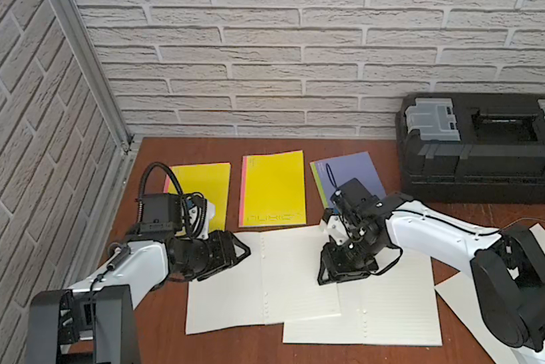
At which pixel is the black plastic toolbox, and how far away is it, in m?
(454, 148), 0.987 m
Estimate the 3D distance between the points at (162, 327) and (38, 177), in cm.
36.5
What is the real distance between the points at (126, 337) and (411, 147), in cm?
67.8
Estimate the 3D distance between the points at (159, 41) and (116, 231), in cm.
42.5
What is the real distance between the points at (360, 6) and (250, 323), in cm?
66.8
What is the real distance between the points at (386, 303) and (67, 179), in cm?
70.9
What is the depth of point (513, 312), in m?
0.573
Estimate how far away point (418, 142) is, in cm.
99.4
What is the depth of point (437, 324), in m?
0.922
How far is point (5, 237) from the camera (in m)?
0.817
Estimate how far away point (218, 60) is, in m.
1.100
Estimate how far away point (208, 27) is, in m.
1.035
